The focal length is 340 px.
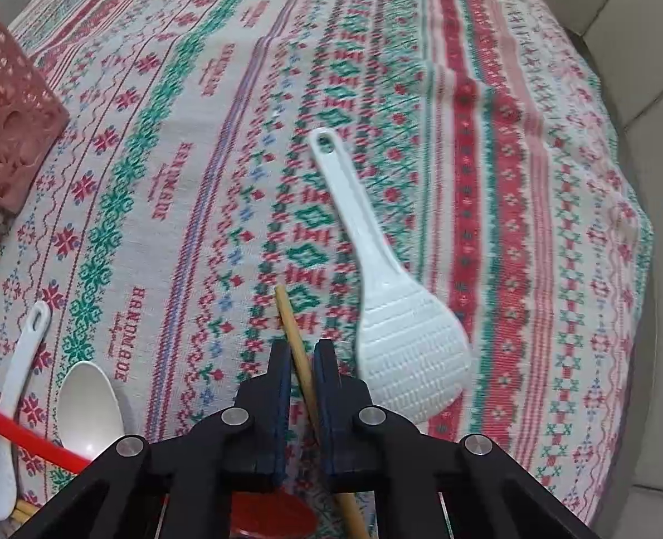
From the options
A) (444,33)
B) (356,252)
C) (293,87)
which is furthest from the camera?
(444,33)

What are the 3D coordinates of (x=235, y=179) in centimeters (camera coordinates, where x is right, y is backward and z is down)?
(-4.4, -15.2, -4.2)

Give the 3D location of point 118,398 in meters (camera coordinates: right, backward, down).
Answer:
(-0.091, -0.121, 0.057)

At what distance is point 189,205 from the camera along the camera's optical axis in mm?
146

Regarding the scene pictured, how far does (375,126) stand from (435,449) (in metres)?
0.15

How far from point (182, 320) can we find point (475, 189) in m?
0.15

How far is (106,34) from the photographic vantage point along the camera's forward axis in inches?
6.89

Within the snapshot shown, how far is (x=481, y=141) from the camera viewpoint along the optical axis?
0.17 m

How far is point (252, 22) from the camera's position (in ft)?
0.61

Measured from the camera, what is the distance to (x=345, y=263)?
147 mm

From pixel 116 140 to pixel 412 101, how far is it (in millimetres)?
166

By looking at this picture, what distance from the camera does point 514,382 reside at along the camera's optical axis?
0.14 m

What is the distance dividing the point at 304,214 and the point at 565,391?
164 mm

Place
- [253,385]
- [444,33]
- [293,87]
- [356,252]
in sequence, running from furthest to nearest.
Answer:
[444,33] > [293,87] > [356,252] > [253,385]

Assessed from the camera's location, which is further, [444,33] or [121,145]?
[444,33]

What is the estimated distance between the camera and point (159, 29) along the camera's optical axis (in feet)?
0.59

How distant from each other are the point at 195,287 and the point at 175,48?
0.16 metres

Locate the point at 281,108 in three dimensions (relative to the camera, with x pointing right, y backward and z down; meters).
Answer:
(-0.025, -0.163, -0.084)

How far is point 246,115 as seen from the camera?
0.16 m

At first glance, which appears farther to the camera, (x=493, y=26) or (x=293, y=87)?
(x=493, y=26)

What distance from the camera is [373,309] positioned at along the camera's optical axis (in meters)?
0.14

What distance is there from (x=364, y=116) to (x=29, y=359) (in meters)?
0.22

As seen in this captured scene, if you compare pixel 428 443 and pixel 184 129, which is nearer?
pixel 428 443
